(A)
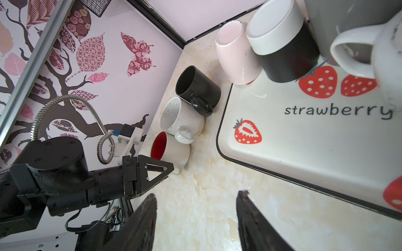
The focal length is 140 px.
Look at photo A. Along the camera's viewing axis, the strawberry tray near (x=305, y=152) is 0.200 meters out.
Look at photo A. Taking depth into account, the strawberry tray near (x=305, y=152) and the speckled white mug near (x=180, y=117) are 0.234 meters apart.
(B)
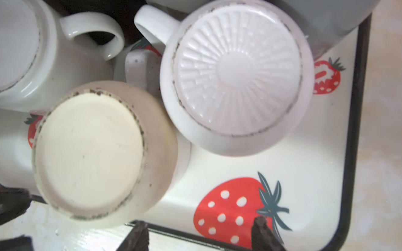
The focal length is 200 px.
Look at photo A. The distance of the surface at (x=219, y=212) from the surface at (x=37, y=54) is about 0.713 meters.
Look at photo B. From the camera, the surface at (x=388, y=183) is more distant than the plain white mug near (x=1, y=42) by 0.052 meters.
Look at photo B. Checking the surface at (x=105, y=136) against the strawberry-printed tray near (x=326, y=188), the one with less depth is the surface at (x=105, y=136).
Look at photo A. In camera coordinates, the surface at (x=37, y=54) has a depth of 0.470 meters.
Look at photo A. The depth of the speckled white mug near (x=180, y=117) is 0.327 meters.
